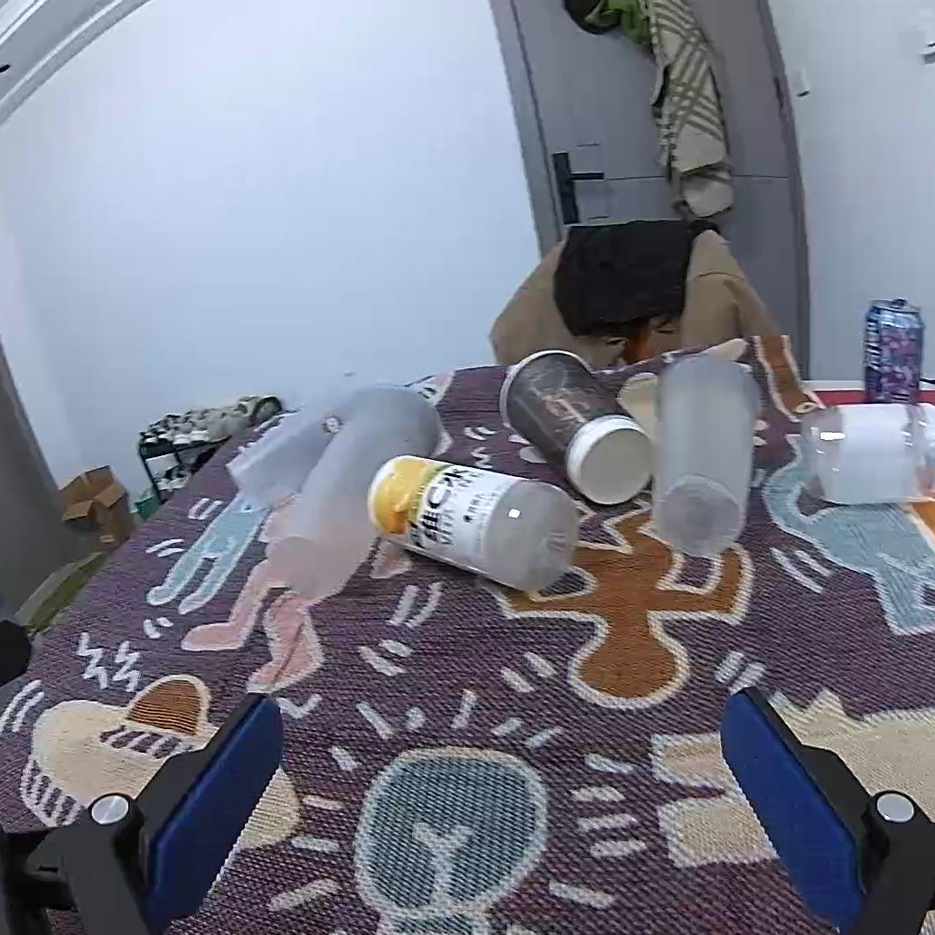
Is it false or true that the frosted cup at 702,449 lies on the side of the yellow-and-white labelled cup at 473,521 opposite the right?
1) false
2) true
1) false
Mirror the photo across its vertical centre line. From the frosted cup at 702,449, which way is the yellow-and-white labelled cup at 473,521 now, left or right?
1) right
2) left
1) right
